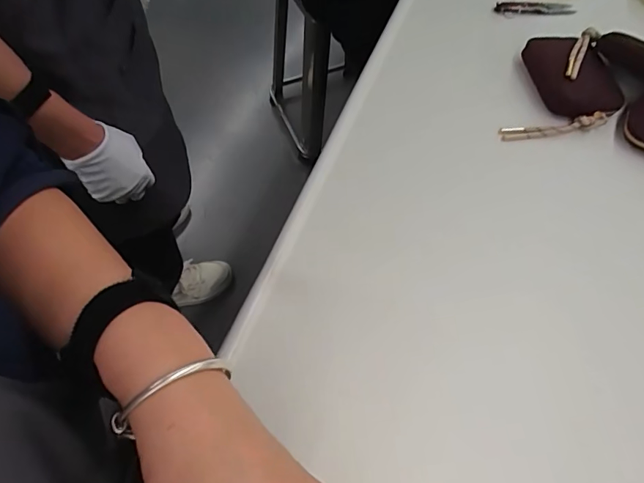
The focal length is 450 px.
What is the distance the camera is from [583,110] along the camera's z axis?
0.492 m

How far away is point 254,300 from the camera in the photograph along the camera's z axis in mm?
383

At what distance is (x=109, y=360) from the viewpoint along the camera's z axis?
230mm

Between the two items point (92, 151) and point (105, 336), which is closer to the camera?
point (105, 336)

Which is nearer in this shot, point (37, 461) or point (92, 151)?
point (37, 461)

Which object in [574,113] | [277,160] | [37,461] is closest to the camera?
[37,461]

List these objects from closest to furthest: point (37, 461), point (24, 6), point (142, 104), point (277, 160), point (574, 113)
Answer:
point (37, 461), point (24, 6), point (574, 113), point (142, 104), point (277, 160)

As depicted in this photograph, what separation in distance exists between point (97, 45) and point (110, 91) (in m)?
0.084

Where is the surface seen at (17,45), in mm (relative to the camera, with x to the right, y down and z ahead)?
(-314, -203, 437)

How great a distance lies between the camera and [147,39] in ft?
2.119

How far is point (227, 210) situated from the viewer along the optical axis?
5.331ft

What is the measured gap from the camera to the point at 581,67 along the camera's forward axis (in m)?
0.484

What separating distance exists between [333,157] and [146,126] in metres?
0.332

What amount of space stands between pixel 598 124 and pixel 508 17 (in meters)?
0.209

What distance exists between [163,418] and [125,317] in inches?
2.36

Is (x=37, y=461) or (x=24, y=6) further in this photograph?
(x=24, y=6)

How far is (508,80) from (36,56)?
0.524 m

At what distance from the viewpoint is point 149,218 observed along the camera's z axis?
84.0cm

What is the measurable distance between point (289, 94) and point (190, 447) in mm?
1678

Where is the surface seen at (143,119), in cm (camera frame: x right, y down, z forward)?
(-25.4, -17.5, 62.0)

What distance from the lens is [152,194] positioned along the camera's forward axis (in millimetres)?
814

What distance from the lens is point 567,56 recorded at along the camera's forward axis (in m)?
0.492

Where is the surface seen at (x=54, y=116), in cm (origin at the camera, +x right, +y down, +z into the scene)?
(-28.8, -13.6, 46.6)
